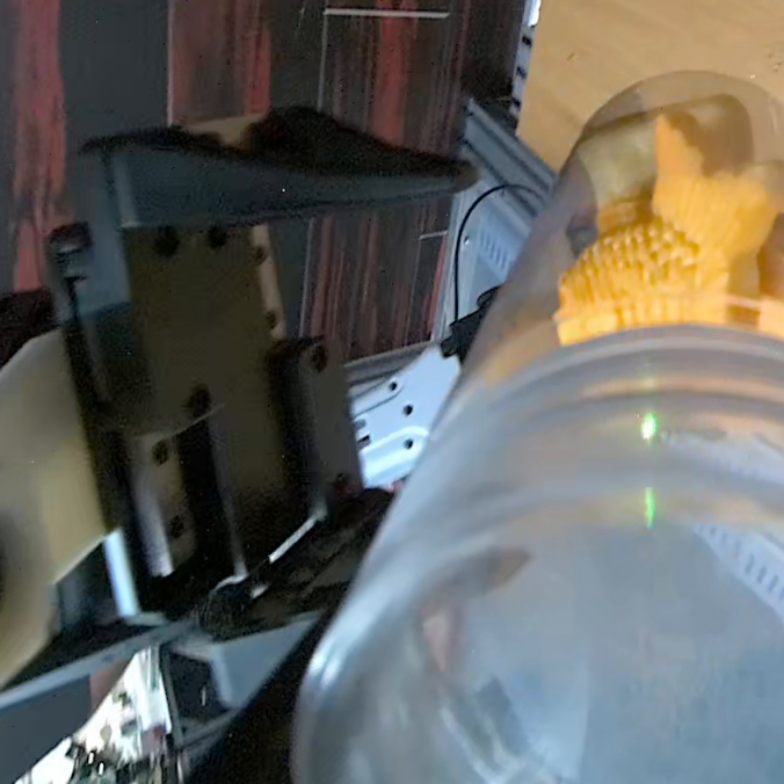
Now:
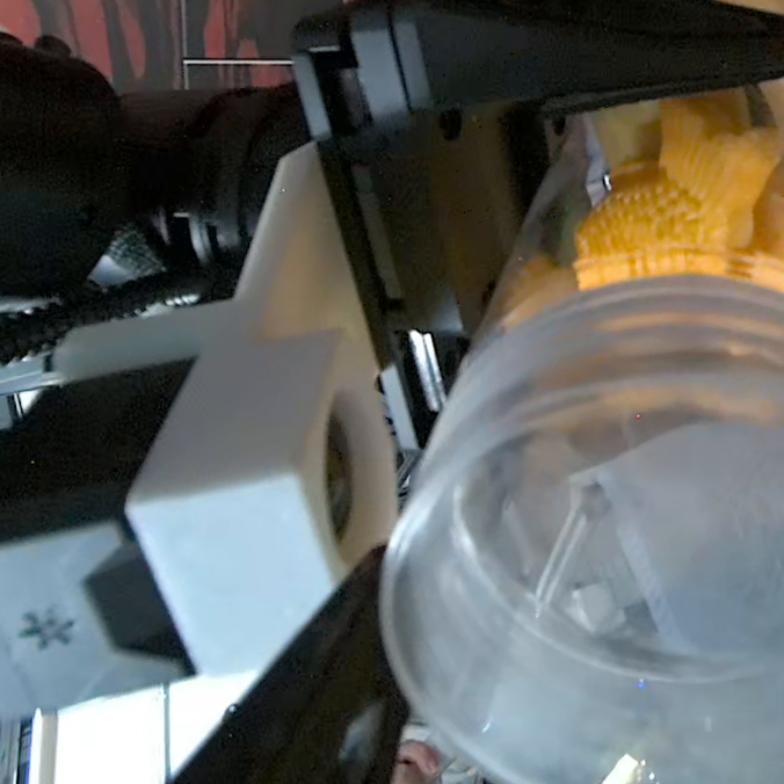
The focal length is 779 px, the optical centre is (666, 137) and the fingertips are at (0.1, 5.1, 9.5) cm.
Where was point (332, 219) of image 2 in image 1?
[67, 380]
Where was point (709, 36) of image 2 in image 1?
[412, 167]
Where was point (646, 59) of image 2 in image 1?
[350, 184]
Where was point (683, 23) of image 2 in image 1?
[387, 158]
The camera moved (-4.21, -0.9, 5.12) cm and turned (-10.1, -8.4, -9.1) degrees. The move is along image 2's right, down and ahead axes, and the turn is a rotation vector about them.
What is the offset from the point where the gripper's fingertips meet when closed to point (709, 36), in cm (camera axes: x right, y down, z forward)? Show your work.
In image 1: (412, 167)
Lens distortion: small
Without the rotation = (412, 167) rotated by (10.1, 8.4, 9.1) degrees = (540, 0)
Shift in x = 540 - 709 = -169 px
Pixels from centre = 540 - 666 = -126 px
Depth = (focal length * move right - pixels from centre * move ahead) / shift = (779 * (-4.21) - (-126) * 5.12) / (-169) = (-3279.59 - (-645.12)) / (-169) = -2634.47 / (-169) = 15.6 cm
Right of the camera = (x - centre x) * depth / focal length = (709 - 666) * 15.6 / 779 = 0.9 cm
Down from the camera = (y - centre y) * depth / focal length = (36 - 137) * 15.6 / 779 = -2.0 cm
From the fingertips = (right, down, depth) - fingertips = (0.9, -2.0, 15.6) - (0.1, 5.1, 9.5) = (0.8, -7.1, 6.1) cm
Between the fingers? no
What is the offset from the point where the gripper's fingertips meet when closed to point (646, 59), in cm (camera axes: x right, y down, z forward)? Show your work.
In image 1: (350, 184)
Lens distortion: small
Without the rotation = (350, 184) rotated by (10.1, 8.4, 9.1) degrees = (481, 7)
Shift in x = 481 - 646 = -165 px
Pixels from centre = 481 - 666 = -185 px
Depth = (focal length * move right - pixels from centre * move ahead) / shift = (779 * (-4.21) - (-185) * 5.12) / (-165) = (-3279.59 - (-947.2)) / (-165) = -2332.39 / (-165) = 14.1 cm
Right of the camera = (x - centre x) * depth / focal length = (646 - 666) * 14.1 / 779 = -0.4 cm
Down from the camera = (y - centre y) * depth / focal length = (59 - 137) * 14.1 / 779 = -1.4 cm
From the fingertips = (right, down, depth) - fingertips = (-0.4, -1.4, 14.1) - (0.1, 5.1, 9.5) = (-0.5, -6.5, 4.6) cm
Between the fingers? no
